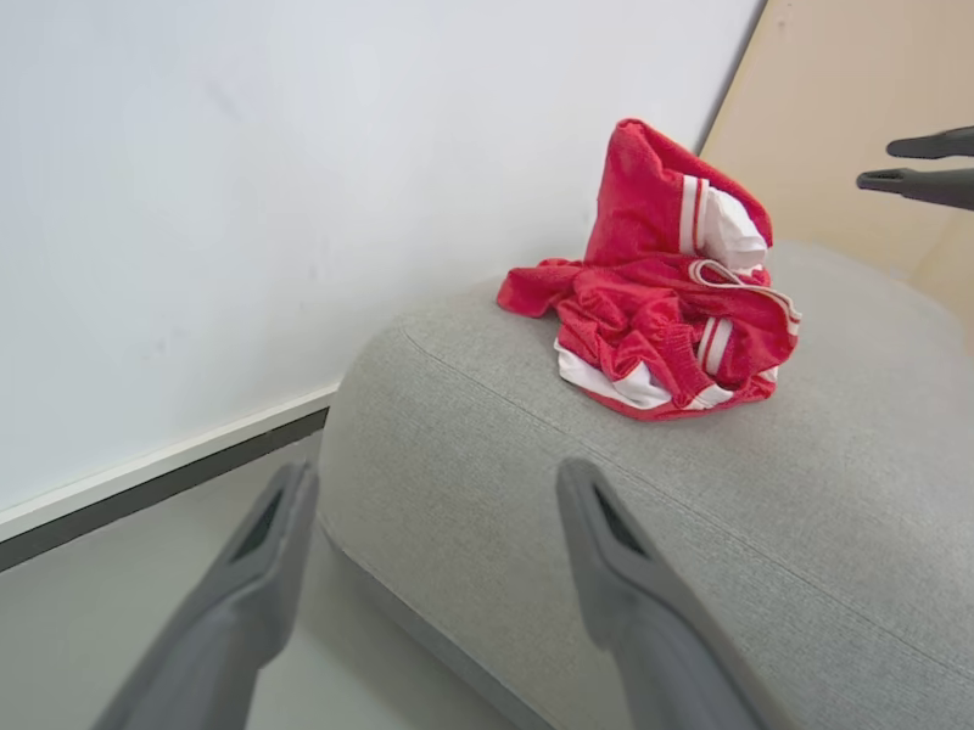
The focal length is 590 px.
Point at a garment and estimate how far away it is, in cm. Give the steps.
Position in the image: (673, 346)
Edges: (594, 396), (744, 190)
Size in pixels = √((744 − 594)² + (396 − 190)²) = 255 px
Real size ≈ 18.0 cm
Distance from the camera = focal length × real size / size in pixels = 590 × 18.0 / 255 = 41.6 cm
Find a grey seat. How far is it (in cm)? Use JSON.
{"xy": [826, 498], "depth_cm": 39.6}
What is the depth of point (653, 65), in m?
1.10
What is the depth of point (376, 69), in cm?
63.0
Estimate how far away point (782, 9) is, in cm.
121.1
